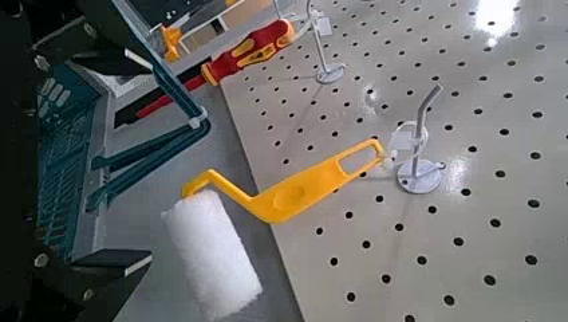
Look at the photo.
distance from camera to the point at <56, 179>: 0.28 m
the point at <446, 299> camera depth: 0.19 m
distance camera to the point at <122, 216>: 0.40 m
the point at <189, 58> depth estimate: 0.58 m
camera range to the point at <515, 77>: 0.26 m
sensor-to-point at <482, 42> distance: 0.30 m
